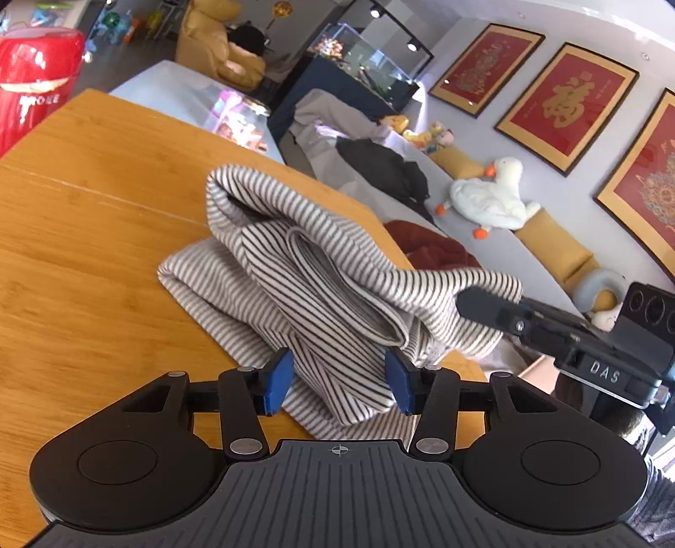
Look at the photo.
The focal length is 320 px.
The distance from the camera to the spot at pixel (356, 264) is 162 millimetres.
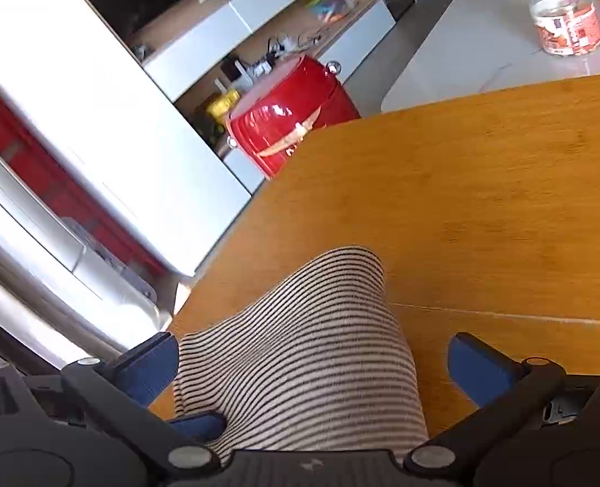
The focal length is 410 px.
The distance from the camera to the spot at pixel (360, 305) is 193 millimetres.
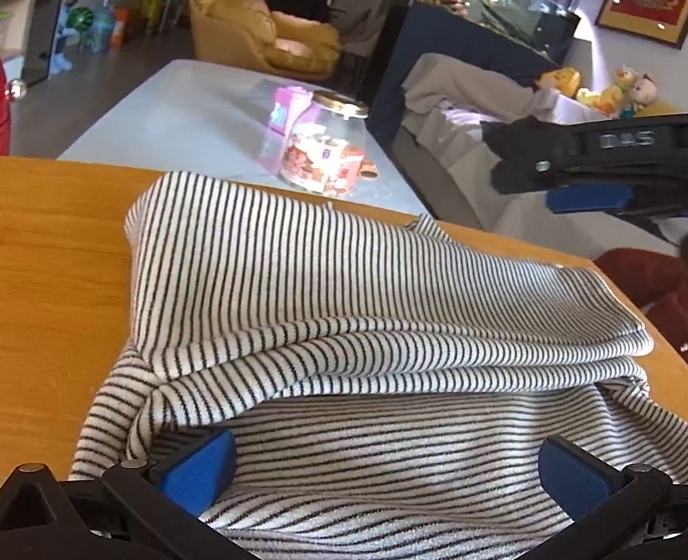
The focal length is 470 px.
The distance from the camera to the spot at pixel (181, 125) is 809 millimetres.
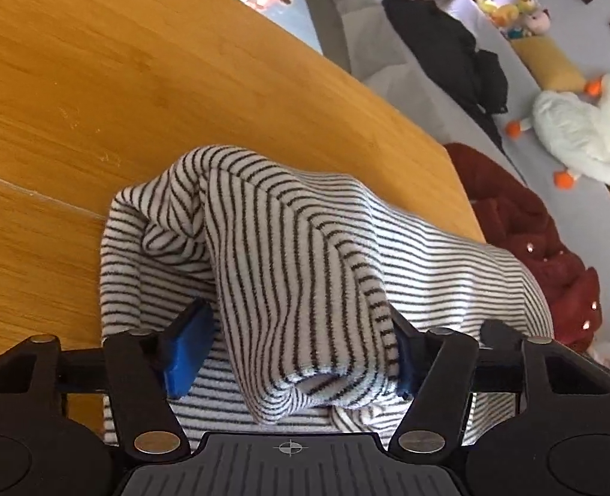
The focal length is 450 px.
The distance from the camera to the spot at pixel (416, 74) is 1241 millimetres.
